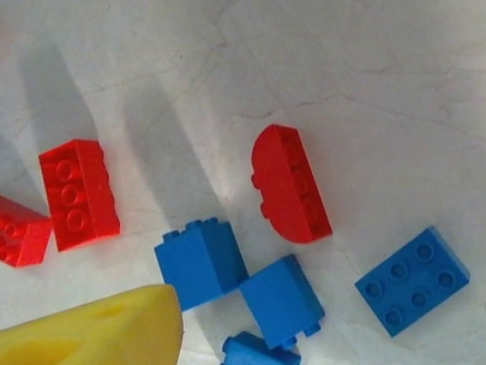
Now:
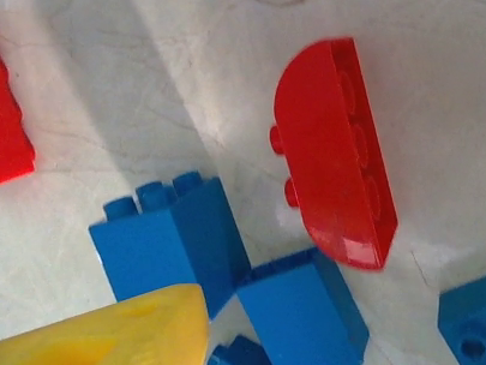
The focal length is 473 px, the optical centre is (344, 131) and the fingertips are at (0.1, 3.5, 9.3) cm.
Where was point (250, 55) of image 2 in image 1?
[244, 147]
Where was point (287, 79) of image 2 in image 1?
[256, 146]
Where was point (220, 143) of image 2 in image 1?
[229, 200]
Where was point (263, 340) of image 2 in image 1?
[256, 318]
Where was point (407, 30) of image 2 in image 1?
[324, 121]
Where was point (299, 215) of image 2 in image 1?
[269, 222]
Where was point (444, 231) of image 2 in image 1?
[359, 233]
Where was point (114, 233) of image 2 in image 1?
[168, 249]
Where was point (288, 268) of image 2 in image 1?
[270, 266]
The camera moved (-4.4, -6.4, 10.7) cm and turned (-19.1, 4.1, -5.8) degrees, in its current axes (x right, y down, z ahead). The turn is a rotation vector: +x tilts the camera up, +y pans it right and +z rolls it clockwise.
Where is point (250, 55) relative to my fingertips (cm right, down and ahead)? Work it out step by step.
Match in image 1: (244, 147)
Lens distortion: small
Corrected for the turn = (244, 147) rotated by (19.1, -4.1, 5.8) degrees = (209, -29)
Shift in y = -29 - 55 = -84 px
Pixels from centre = -29 - 131 = -160 px
Depth = (focal length × move down - pixels from centre × move ahead) / shift = (473 × (-6.4) - (-160) × 10.7) / (-84) = (-3027.2 - (-1712)) / (-84) = -1315.2 / (-84) = 15.7 cm
Right of the camera = (x - centre x) × depth / focal length = (250 - 344) × 15.7 / 473 = -3.1 cm
Down from the camera = (y - centre y) × depth / focal length = (55 - 131) × 15.7 / 473 = -2.5 cm
Offset = (right, down, depth) - fingertips = (-3.1, -2.5, 15.7) - (0.1, 3.5, 9.3) = (-3.2, -6.0, 6.4) cm
Between the fingers? no
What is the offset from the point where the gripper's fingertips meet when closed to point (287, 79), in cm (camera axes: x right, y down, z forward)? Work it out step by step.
Match in image 1: (256, 146)
Lens distortion: small
Corrected for the turn = (256, 146) rotated by (19.1, -4.1, 5.8) degrees = (222, -29)
Shift in y = -29 - 79 = -108 px
Pixels from centre = -29 - 131 = -160 px
Depth = (focal length × move down - pixels from centre × move ahead) / shift = (473 × (-6.4) - (-160) × 10.7) / (-108) = (-3027.2 - (-1712)) / (-108) = -1315.2 / (-108) = 12.2 cm
Right of the camera = (x - centre x) × depth / focal length = (287 - 344) × 12.2 / 473 = -1.5 cm
Down from the camera = (y - centre y) × depth / focal length = (79 - 131) × 12.2 / 473 = -1.3 cm
Offset = (right, down, depth) - fingertips = (-1.5, -1.3, 12.2) - (0.1, 3.5, 9.3) = (-1.6, -4.8, 2.9) cm
Between the fingers? no
